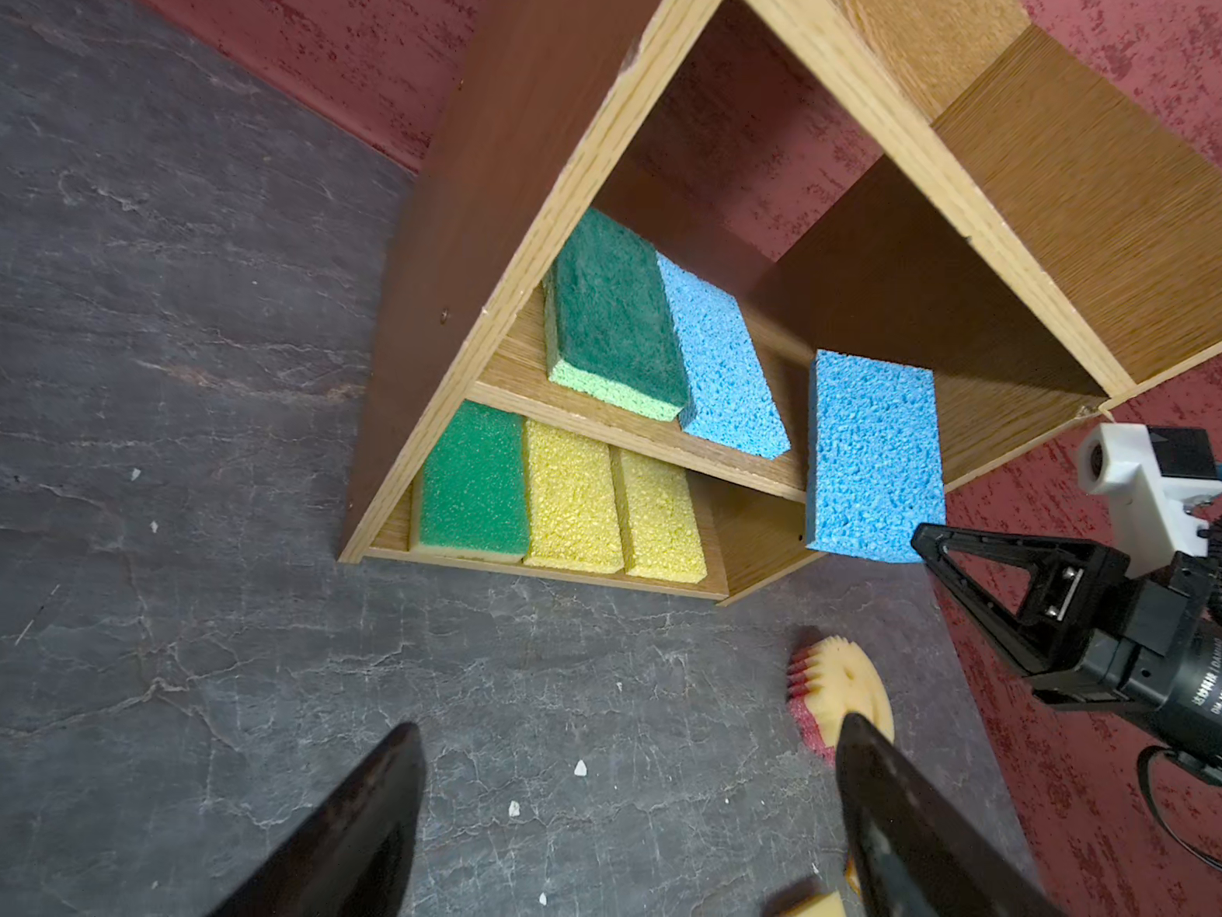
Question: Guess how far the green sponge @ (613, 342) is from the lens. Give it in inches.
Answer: 9.5

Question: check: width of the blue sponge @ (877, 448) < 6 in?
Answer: yep

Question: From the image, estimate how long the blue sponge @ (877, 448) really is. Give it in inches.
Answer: 4.9

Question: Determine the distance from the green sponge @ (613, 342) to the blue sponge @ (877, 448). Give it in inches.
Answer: 7.4

